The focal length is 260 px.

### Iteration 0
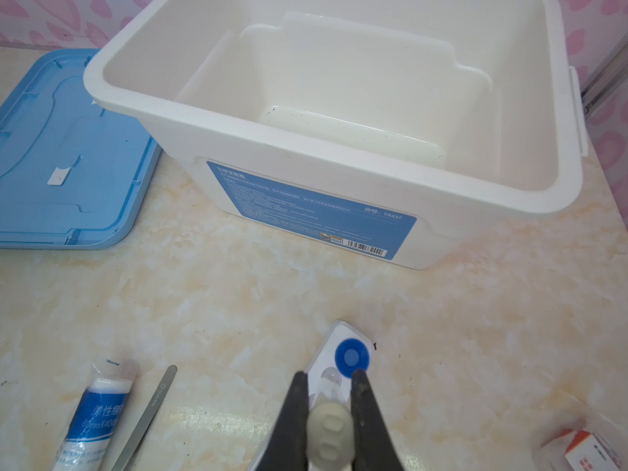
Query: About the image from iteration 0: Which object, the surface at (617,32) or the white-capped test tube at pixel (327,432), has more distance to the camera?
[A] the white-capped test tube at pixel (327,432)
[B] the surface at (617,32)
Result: B
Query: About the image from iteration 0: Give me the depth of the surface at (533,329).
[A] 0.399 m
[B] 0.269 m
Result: B

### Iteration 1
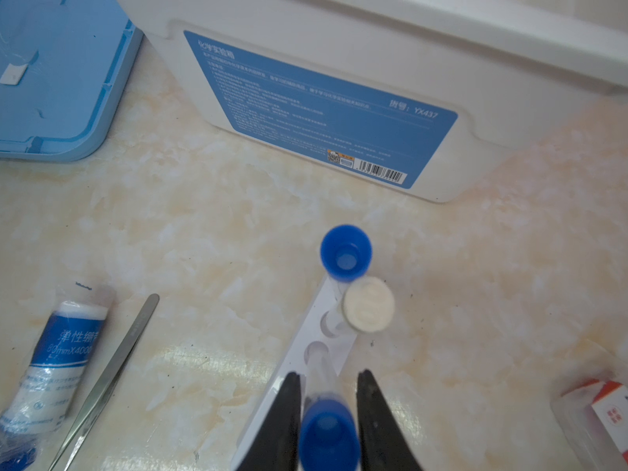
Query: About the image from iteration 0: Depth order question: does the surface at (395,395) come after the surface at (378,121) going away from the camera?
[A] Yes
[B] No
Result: B
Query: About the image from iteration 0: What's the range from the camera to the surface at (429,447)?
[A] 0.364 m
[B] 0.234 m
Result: B
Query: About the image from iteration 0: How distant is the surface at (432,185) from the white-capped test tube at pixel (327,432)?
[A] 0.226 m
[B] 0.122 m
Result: B
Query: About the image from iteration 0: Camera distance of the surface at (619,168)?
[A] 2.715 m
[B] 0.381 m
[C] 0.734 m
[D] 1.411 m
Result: B
